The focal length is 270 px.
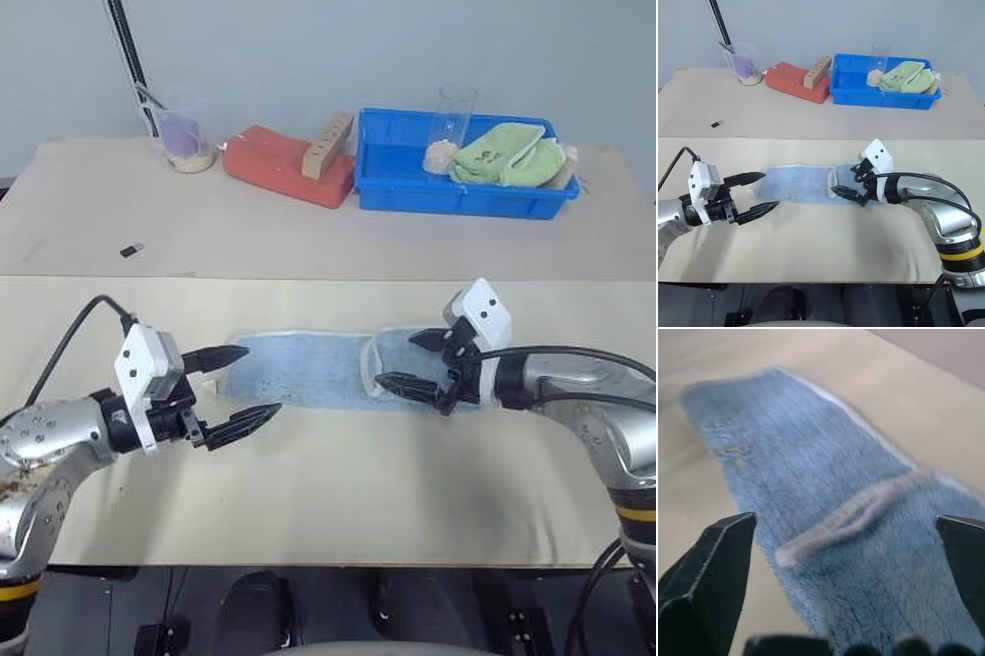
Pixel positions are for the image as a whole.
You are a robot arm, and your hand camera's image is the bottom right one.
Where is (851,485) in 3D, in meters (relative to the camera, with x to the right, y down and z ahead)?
(0.020, -0.004, 0.180)

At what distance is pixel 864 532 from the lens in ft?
0.510

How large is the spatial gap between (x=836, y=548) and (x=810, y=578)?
0.021m

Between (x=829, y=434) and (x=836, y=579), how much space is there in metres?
0.115

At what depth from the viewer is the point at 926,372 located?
250 mm

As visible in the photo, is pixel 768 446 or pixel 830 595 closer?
pixel 830 595

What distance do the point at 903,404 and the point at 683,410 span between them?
0.692 ft

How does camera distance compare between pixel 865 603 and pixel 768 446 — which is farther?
pixel 768 446

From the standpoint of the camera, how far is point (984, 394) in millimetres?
224

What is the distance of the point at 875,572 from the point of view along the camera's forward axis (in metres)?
0.140

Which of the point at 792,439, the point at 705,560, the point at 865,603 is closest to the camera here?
the point at 705,560

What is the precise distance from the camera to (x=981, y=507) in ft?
0.531

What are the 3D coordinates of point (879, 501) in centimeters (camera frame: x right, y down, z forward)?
(3.7, 0.5, 16.9)

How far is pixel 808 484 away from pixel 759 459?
1.99 inches

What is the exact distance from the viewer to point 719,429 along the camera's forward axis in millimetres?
240

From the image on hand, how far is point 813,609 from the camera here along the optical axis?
137 millimetres

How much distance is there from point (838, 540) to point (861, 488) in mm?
43

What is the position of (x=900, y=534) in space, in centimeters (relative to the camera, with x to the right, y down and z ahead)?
(4.4, 2.4, 15.1)

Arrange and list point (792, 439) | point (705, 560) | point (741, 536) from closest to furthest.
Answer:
point (705, 560), point (741, 536), point (792, 439)

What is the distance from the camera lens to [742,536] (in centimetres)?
9.0

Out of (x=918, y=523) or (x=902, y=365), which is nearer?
(x=918, y=523)

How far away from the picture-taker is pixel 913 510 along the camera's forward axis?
16.1 cm

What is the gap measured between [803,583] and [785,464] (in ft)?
0.301
